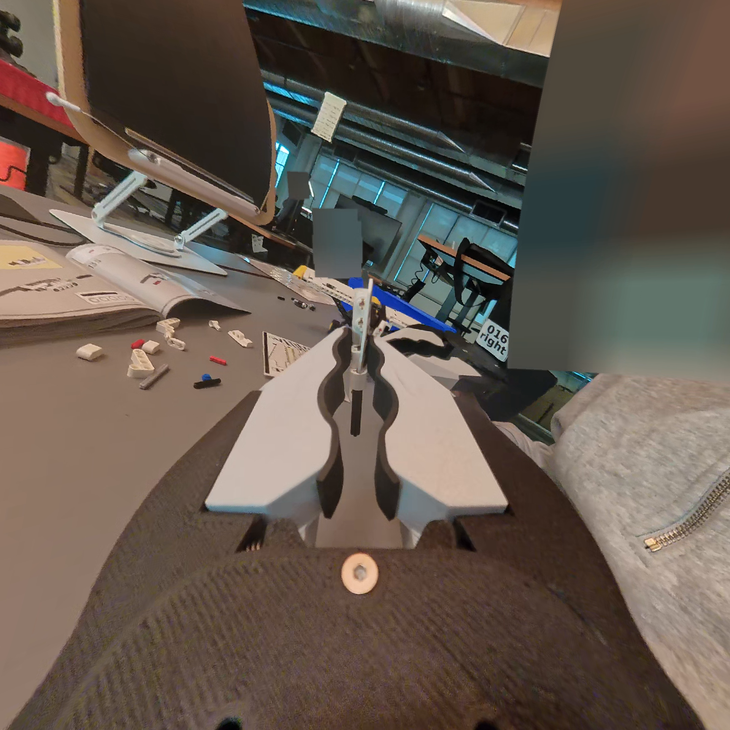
- The spot at (478, 45) or the spot at (182, 253), which one's closer?
= spot at (182, 253)
- How far is the spot at (15, 646) from where the picture was taken? [cm] No need to be exact. Number only.
= 10
- Depth of the spot at (484, 505) from the viewer? [cm] No need to be exact. Number only.
= 6
- What depth does the camera see the spot at (273, 18) at? [cm] No need to be exact. Number only.
= 402
- Quick check: how far is the spot at (370, 415) from the spot at (484, 505)? [cm] No need to be exact. Number only.
= 30
